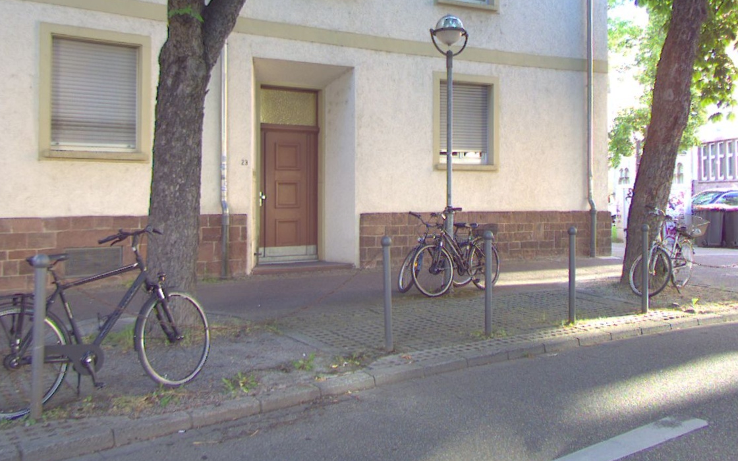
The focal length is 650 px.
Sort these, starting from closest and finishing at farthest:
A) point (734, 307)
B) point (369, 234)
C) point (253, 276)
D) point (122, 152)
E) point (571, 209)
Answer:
point (734, 307) → point (122, 152) → point (253, 276) → point (369, 234) → point (571, 209)

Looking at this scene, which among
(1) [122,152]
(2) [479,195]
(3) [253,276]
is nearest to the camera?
(1) [122,152]

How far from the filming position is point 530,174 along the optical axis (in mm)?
13166

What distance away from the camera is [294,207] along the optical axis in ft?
38.2

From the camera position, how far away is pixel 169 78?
606cm

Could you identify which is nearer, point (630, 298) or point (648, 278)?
point (630, 298)

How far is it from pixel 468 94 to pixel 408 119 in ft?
5.06

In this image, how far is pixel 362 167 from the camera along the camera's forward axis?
1145 cm

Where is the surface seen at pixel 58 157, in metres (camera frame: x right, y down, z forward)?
(-4.23, -0.96, 8.73)

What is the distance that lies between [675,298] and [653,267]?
39.6 inches

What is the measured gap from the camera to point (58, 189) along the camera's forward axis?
876 centimetres

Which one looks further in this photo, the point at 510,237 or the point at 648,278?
the point at 510,237

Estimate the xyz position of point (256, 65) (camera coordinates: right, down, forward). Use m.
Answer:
(-1.86, -2.63, 10.63)

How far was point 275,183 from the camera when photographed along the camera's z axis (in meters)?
11.4

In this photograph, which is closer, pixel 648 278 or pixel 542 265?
pixel 648 278

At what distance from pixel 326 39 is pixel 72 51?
4.07 m

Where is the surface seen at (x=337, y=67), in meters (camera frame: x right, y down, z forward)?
(-0.56, -2.75, 11.26)

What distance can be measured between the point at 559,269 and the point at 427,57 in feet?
14.3

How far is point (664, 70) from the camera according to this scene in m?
9.51

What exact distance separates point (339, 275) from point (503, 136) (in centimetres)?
467

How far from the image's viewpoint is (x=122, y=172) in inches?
362

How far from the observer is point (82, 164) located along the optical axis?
29.3ft

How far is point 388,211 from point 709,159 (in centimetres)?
4204
